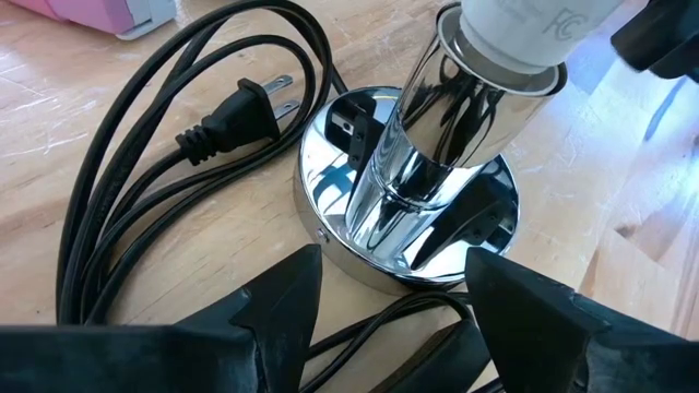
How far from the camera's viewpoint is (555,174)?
0.651 ft

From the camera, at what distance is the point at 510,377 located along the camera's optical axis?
8.0 cm

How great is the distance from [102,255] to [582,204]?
0.729ft

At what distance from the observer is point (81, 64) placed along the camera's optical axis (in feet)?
0.51

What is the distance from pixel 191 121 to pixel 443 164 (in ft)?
0.36

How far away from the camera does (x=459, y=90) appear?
9.8cm

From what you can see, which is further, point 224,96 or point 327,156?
point 224,96

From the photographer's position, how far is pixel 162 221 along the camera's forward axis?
0.423ft

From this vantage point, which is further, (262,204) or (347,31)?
(347,31)

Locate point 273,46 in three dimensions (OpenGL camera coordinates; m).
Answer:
(-0.043, 0.084, -0.191)

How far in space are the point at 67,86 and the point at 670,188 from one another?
0.33 meters

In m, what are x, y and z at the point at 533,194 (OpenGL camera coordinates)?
(0.096, 0.003, -0.186)

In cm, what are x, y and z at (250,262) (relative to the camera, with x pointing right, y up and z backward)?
(-3.8, -2.3, -13.1)

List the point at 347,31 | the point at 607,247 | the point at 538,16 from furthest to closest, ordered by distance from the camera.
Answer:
1. the point at 347,31
2. the point at 607,247
3. the point at 538,16

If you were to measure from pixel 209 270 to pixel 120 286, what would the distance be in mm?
28

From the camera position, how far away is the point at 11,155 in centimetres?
12.8

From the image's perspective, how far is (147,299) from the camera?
0.383ft

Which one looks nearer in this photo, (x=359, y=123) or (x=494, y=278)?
(x=494, y=278)

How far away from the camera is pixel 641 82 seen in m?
0.28

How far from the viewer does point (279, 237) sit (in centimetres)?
13.9

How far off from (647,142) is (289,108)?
24.2 centimetres

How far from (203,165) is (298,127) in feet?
0.14

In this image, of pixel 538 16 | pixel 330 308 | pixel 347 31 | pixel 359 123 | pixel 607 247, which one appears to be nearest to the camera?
pixel 538 16
